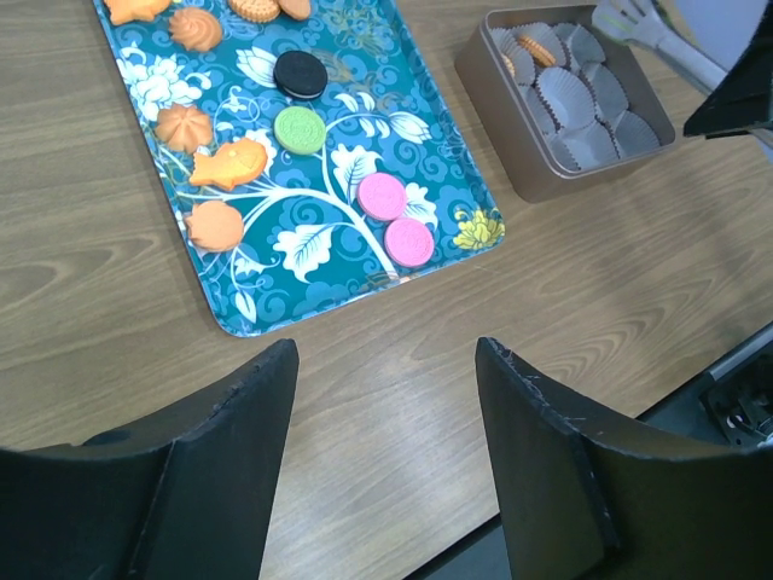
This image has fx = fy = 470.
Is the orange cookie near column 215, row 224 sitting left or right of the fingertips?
Pretty sure it's left.
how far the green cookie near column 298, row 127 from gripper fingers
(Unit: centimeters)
Around 30.5 centimeters to the green cookie near column 298, row 127.
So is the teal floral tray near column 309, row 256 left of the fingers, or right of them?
Left, that's it.
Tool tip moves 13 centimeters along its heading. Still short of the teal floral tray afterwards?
Yes
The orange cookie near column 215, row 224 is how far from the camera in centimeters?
I'd say 34.3 centimeters.
